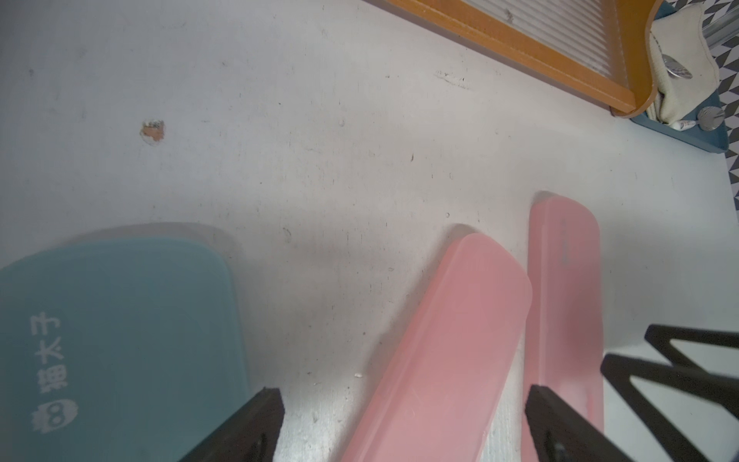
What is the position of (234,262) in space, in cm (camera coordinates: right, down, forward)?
(-8.2, 0.8, 13.6)

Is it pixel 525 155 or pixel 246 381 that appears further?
pixel 525 155

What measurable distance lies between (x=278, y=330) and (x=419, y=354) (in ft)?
0.282

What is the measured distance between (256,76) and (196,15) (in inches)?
1.62

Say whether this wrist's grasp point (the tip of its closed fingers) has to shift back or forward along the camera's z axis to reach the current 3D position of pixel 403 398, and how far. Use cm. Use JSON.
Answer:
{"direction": "forward", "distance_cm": 6.4}

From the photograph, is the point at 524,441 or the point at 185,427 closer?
the point at 185,427

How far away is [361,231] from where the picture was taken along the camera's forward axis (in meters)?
0.168

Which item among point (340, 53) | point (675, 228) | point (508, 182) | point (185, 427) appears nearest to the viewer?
point (185, 427)

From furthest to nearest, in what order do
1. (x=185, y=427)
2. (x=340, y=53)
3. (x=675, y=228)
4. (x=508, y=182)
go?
(x=675, y=228)
(x=508, y=182)
(x=340, y=53)
(x=185, y=427)

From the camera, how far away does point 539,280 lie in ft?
0.734

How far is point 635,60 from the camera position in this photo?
1.018 feet

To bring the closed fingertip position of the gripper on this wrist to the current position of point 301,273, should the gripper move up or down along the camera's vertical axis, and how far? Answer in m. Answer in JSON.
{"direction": "up", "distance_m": 0.035}

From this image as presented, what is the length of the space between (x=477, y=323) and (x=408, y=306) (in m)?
0.053

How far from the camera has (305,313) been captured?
146mm

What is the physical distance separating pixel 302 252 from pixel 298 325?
0.039 m

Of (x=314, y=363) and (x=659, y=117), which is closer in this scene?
(x=314, y=363)

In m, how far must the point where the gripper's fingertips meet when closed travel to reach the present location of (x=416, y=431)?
0.087

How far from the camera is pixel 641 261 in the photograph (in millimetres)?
301

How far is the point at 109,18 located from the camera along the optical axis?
131 millimetres

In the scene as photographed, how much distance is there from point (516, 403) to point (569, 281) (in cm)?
11.3

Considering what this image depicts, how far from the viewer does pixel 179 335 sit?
120mm

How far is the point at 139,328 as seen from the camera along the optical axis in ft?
0.376

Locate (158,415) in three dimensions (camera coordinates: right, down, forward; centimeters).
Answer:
(-10.0, 6.8, 11.1)

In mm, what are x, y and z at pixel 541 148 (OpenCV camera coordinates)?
(150, -92, 257)

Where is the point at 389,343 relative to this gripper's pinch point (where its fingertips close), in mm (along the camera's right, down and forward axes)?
(-1, 7, 68)

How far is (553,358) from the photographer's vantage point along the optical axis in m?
0.214

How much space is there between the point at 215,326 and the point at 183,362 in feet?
0.059
